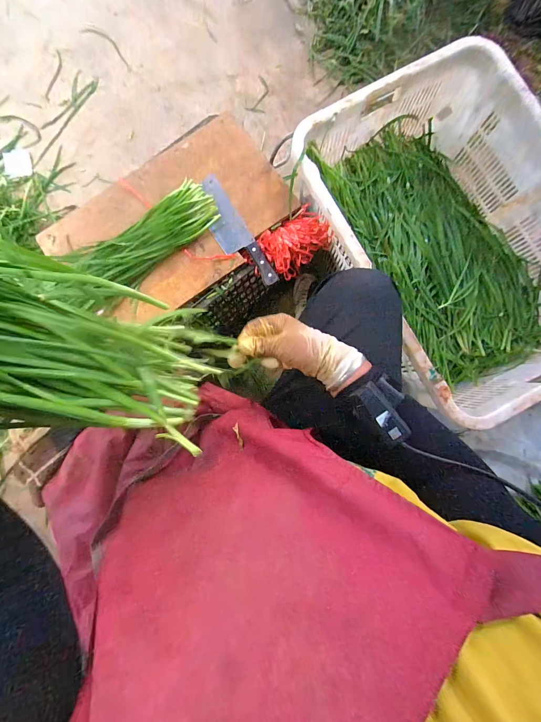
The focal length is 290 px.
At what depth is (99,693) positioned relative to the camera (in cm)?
15.5

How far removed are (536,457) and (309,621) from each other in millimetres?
1010

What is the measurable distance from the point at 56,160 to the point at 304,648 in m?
1.319

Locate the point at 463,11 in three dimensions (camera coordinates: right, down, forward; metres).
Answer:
(0.630, -1.140, 0.958)

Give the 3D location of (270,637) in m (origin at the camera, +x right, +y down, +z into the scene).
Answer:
(0.000, 0.162, 0.173)

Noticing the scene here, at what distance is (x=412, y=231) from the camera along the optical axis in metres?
0.716

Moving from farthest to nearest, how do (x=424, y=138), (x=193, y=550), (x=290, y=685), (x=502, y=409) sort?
1. (x=424, y=138)
2. (x=502, y=409)
3. (x=193, y=550)
4. (x=290, y=685)

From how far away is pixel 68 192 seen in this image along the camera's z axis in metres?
0.925

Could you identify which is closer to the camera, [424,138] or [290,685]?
[290,685]

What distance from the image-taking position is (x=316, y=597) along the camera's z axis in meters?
0.189

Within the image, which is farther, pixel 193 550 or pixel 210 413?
pixel 210 413

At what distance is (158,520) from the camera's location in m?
0.258

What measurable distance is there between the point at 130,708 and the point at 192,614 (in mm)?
45

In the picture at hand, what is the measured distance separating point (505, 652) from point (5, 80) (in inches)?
64.35

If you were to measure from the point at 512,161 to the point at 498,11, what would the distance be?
30.56 inches

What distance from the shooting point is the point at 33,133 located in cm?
92.8

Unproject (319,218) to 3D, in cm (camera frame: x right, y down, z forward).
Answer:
(10.6, -30.9, 63.5)

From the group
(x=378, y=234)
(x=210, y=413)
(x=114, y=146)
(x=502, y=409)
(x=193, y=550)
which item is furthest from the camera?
(x=114, y=146)

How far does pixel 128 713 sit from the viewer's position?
14.6 centimetres

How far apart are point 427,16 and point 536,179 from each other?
2.470 feet

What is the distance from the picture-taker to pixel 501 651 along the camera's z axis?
0.526 ft

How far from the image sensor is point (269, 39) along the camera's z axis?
98.9 centimetres

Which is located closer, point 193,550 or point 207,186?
point 193,550
